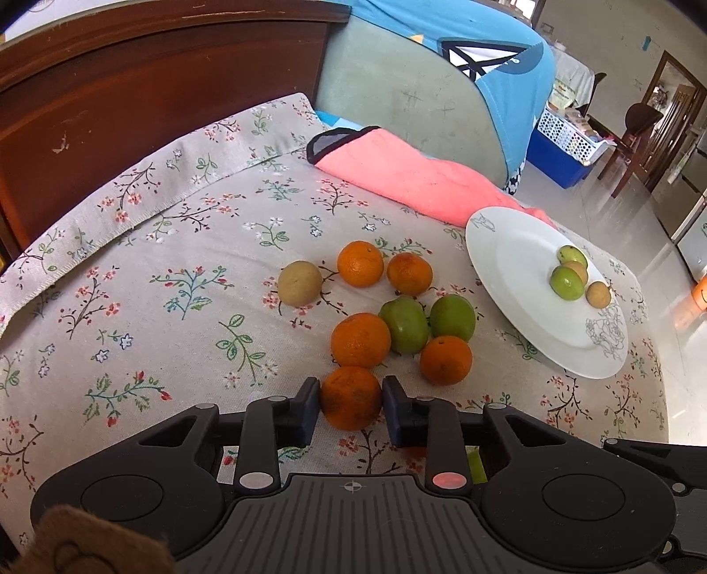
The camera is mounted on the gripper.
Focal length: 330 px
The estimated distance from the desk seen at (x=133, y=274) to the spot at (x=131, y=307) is 3 cm.
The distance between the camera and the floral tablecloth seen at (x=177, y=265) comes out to 20 cm.
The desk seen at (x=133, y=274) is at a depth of 19 cm.
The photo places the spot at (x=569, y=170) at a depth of 137 cm.
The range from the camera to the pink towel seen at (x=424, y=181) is 30 cm.
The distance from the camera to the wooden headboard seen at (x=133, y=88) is 18 cm.
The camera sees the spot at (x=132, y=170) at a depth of 21 cm.
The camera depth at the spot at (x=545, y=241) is 32 cm.
